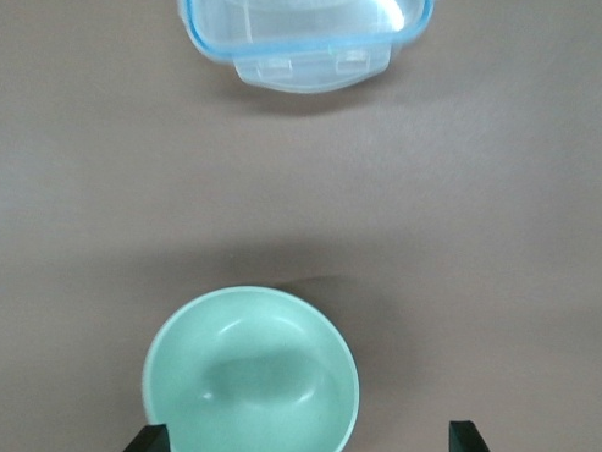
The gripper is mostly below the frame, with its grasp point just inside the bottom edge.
State the lateral offset of the green bowl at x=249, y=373 with respect to the gripper tips. (in centimeters) -> 5.2 to the left
What forward distance along the gripper's axis separates the fingertips from the green bowl? (in centimeters) -> 16.7
